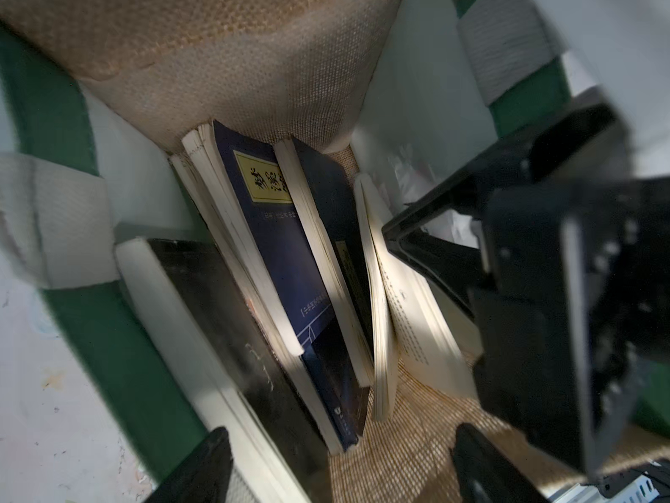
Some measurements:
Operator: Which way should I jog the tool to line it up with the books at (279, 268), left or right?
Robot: Left.
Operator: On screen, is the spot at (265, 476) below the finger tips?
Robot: Yes.
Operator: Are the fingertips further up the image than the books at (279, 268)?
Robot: No.
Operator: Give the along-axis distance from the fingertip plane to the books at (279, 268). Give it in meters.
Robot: Approx. 0.093 m.
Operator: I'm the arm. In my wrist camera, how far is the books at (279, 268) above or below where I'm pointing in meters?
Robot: Up by 0.004 m.
